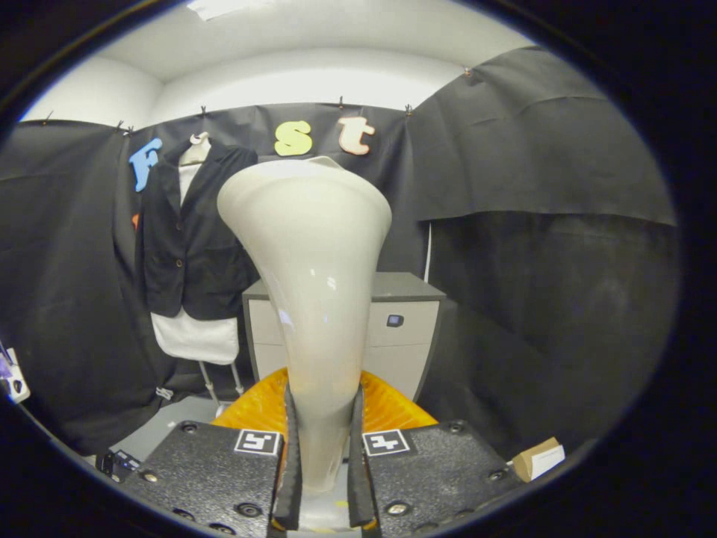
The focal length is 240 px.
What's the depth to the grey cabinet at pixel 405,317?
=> 63.9cm
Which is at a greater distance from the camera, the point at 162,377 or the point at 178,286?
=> the point at 162,377
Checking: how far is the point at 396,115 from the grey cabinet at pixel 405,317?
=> 131.1cm
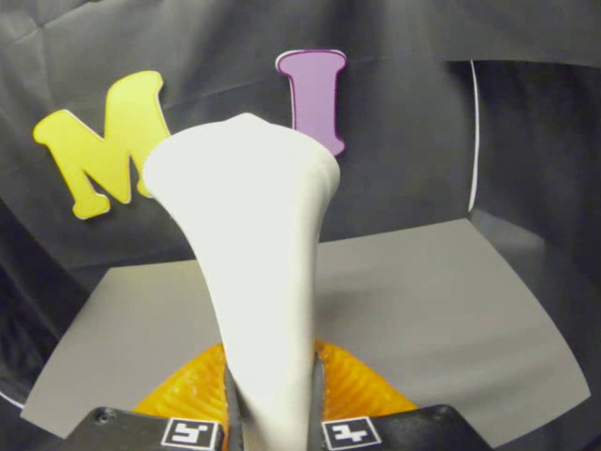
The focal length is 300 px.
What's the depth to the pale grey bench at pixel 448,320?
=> 22.1cm
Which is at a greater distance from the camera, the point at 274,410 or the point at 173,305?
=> the point at 173,305
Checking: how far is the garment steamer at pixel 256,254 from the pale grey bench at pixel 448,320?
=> 19.2cm
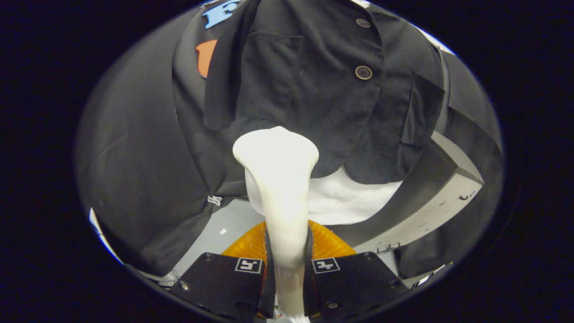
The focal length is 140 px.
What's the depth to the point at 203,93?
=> 55.1cm
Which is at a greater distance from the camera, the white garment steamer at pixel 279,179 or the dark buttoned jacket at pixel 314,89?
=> the dark buttoned jacket
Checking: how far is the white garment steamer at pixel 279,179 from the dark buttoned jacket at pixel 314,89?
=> 13.7cm
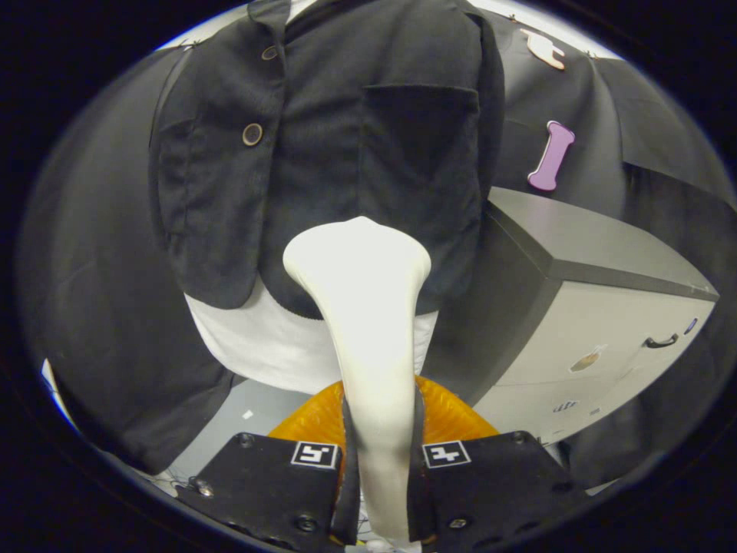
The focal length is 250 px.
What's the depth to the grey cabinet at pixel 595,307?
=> 13.2cm
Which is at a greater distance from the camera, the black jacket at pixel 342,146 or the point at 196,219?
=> the point at 196,219
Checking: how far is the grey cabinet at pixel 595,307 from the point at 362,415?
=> 19.2cm
